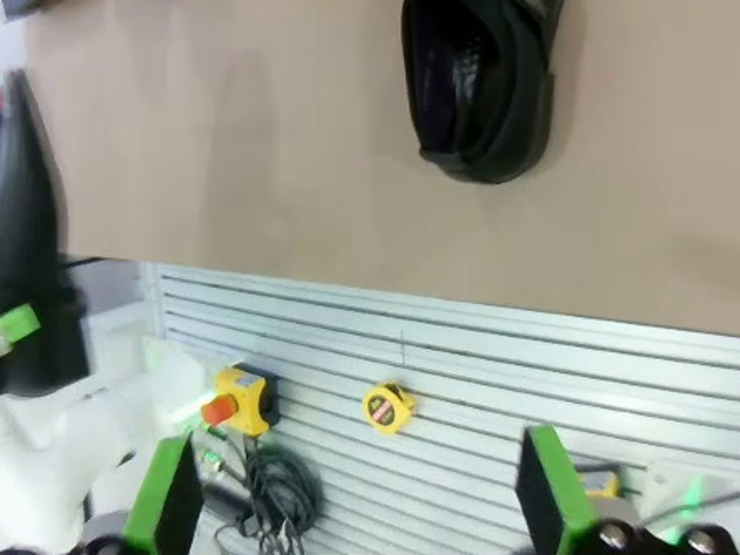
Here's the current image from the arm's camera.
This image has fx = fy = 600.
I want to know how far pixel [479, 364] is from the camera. Somewhere near 0.639 meters.
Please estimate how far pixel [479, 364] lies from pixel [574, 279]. The distance is about 0.243 meters.
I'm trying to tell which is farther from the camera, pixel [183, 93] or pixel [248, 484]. pixel [248, 484]
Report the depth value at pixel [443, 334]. Pixel [443, 334] sits about 0.658 meters away.
